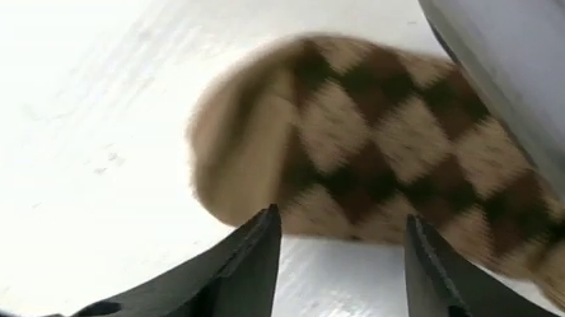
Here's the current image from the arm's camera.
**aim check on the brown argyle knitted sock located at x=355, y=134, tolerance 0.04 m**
Yes.

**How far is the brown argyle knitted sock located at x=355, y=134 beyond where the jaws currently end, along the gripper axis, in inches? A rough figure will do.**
Roughly 2 in.

